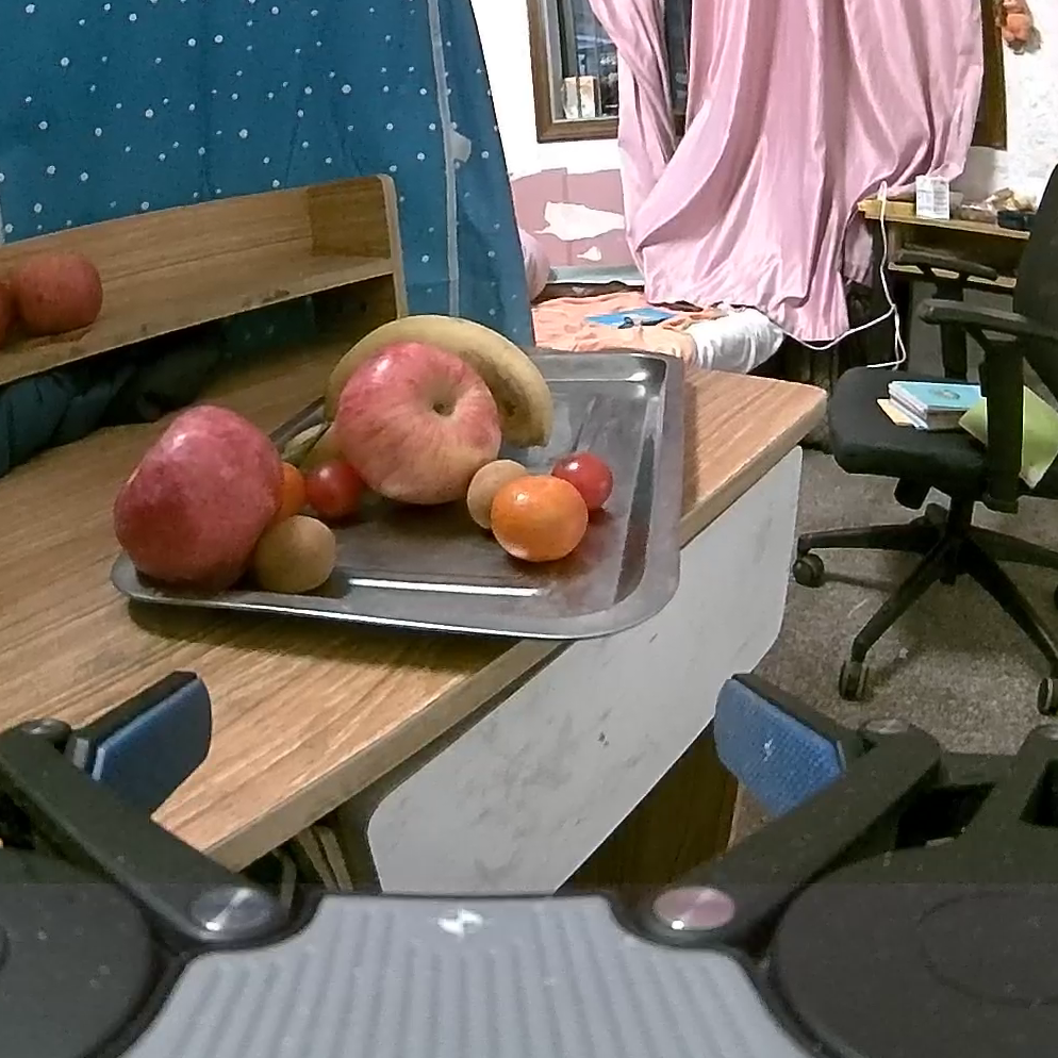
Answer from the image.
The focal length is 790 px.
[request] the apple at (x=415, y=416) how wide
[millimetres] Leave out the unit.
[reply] 61
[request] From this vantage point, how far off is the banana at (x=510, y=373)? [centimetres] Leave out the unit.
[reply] 35.7
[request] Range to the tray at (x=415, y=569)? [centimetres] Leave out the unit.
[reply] 28.3
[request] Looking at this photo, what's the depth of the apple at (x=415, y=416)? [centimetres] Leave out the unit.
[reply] 30.0
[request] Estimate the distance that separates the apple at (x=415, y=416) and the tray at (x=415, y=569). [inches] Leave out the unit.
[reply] 2.3
